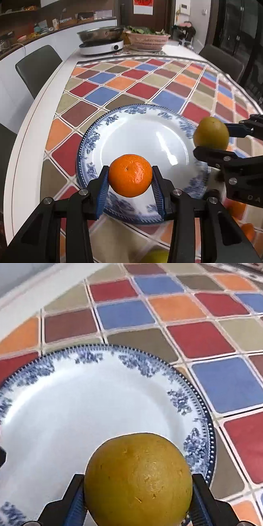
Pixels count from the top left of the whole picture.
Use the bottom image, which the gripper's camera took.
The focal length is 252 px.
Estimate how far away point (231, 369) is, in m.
0.26
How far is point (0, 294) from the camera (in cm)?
81.2
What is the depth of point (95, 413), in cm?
22.7
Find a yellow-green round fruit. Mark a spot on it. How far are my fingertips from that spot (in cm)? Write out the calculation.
Where the fingertips would meet: at (139, 482), depth ≈ 12.9 cm
Yellow-green round fruit: at (138, 488), depth ≈ 8.8 cm
Ahead = object depth − fingertip depth = 8.8 − 12.9 = -4.1 cm
Right of the fingertips ≈ -0.1 cm
Down from the fingertips ≈ -0.9 cm
Distance = √(ahead² + right² + down²) = √((-4.1)² + (-0.1)² + (-0.9)²) = 4.2 cm
